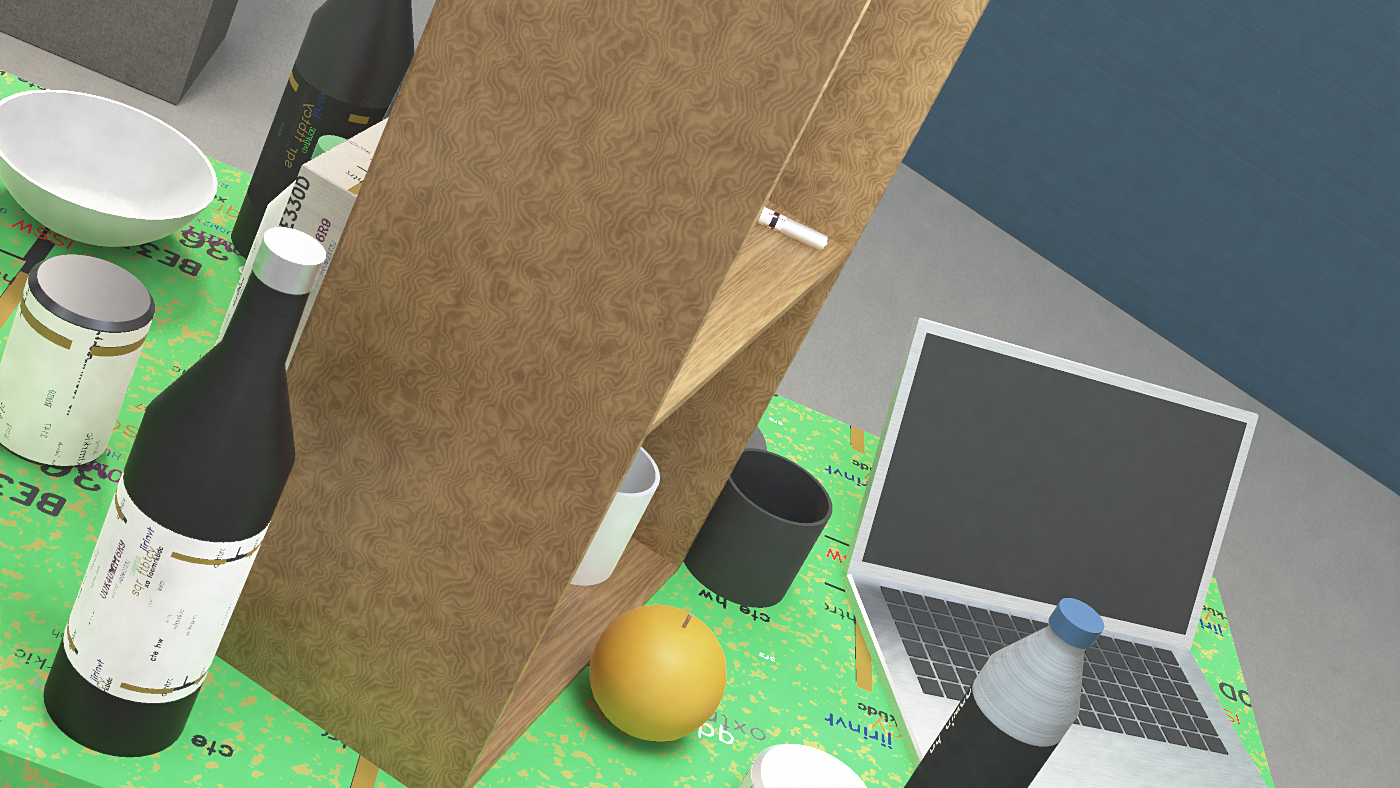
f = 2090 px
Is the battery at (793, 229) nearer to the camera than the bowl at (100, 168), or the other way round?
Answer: the battery
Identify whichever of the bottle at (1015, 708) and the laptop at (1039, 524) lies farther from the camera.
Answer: the laptop
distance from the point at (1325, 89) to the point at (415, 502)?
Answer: approximately 3.59 m
